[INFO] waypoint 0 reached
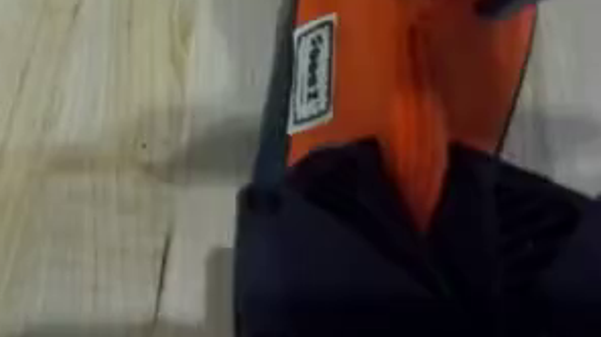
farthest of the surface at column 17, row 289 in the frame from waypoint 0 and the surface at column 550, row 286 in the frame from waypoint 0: surface at column 17, row 289 in the frame from waypoint 0
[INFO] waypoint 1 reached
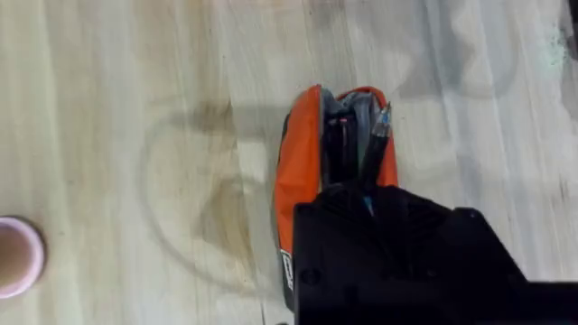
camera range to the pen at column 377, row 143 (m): 0.190
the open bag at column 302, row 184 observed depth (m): 0.265
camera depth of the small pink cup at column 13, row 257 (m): 0.320
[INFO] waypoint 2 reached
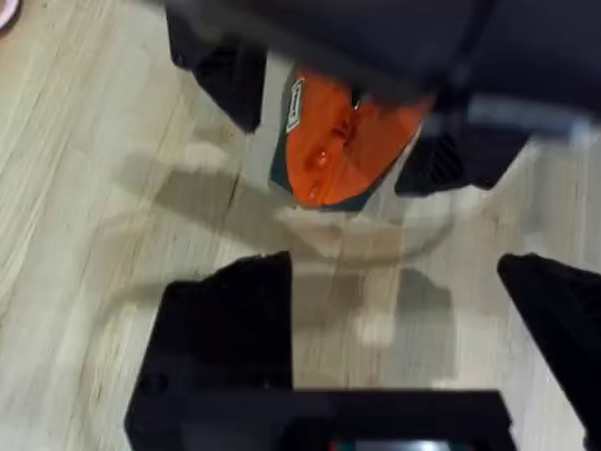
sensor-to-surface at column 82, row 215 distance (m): 0.344
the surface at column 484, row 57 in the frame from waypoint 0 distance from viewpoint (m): 0.199
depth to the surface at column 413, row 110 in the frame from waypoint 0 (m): 0.179
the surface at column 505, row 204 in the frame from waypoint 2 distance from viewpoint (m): 0.372
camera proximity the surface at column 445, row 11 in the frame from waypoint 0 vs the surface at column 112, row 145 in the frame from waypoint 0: surface at column 445, row 11 in the frame from waypoint 0
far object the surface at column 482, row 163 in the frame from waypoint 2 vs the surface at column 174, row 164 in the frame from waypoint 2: surface at column 174, row 164 in the frame from waypoint 2
